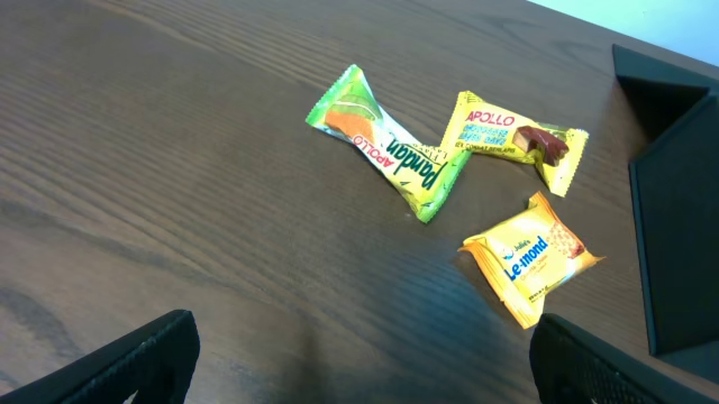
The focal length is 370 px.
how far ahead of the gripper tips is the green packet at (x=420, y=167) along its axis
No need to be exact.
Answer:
16cm
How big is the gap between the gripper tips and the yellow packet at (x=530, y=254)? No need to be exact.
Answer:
16cm
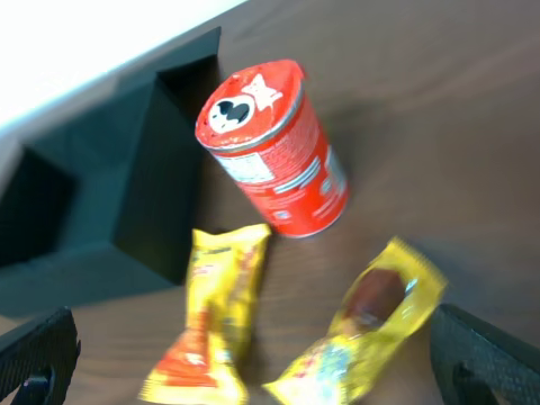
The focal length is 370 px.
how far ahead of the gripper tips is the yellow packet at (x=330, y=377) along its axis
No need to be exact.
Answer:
5cm
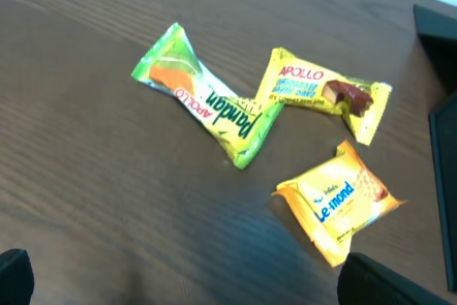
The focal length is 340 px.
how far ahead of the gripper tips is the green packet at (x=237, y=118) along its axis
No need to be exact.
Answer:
16cm
